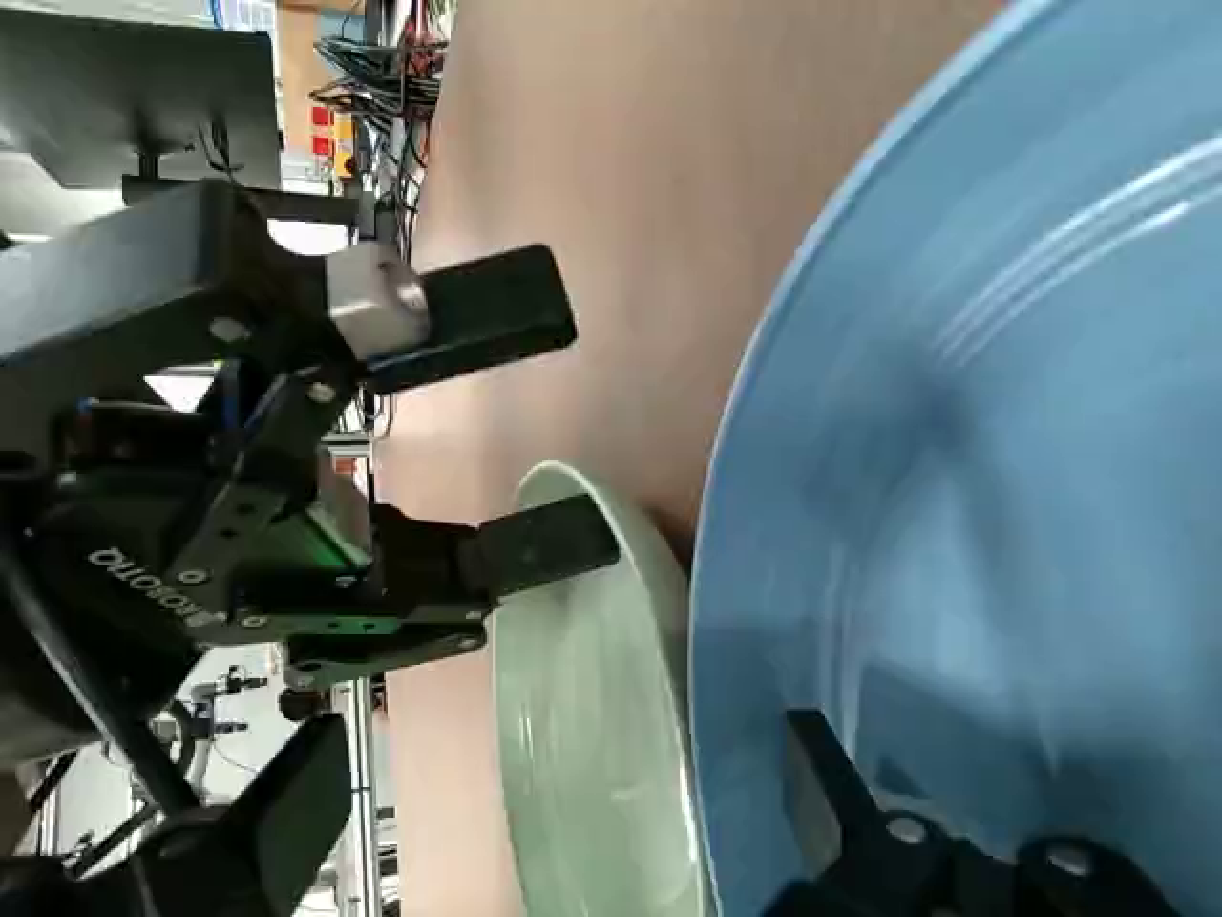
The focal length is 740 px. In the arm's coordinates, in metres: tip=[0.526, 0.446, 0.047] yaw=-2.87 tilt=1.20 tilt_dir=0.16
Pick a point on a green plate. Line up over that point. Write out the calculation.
Green plate: pixel (587, 648)
Going straight down, the gripper lands at: (778, 690)
Error right in the picture ~ -0.125 m
Error up in the picture ~ -0.020 m, after correcting for the viewing angle (in raw pixels, the point is above the landing spot)
Picture right, in the arm's axes = (cos(yaw), sin(yaw)) = (cos(-2.87), sin(-2.87)) = (-0.963, -0.268)
Picture up, in the arm's axes = (-sin(yaw), cos(yaw)) = (0.268, -0.963)
Move = error right * picture right + error up * picture up = -0.125 * (-0.963, -0.268) + (-0.020) * (0.268, -0.963) = (0.115, 0.053) m
Target = tip + move = (0.526, 0.446) + (0.115, 0.053) = (0.641, 0.499) m
Distance to move = sqrt(0.115**2 + 0.053**2) = 0.127 m
Lined up already (within 0.02 m)? 0.127 >= 0.02, so no
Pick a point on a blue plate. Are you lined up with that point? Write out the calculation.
Blue plate: pixel (961, 553)
Going straight down, the gripper lands at: (778, 690)
Error right in the picture ~ 0.055 m
Error up in the picture ~ 0.040 m
Picture right, in the arm's axes = (cos(yaw), sin(yaw)) = (cos(-2.87), sin(-2.87)) = (-0.963, -0.268)
Picture up, in the arm's axes = (-sin(yaw), cos(yaw)) = (0.268, -0.963)
Move = error right * picture right + error up * picture up = 0.055 * (-0.963, -0.268) + 0.040 * (0.268, -0.963) = (-0.042, -0.053) m
Target = tip + move = (0.526, 0.446) + (-0.042, -0.053) = (0.484, 0.393) m
Distance to move = sqrt((-0.042)**2 + (-0.053)**2) = 0.068 m
Lined up (within 0.02 m)? 0.068 >= 0.02, so no
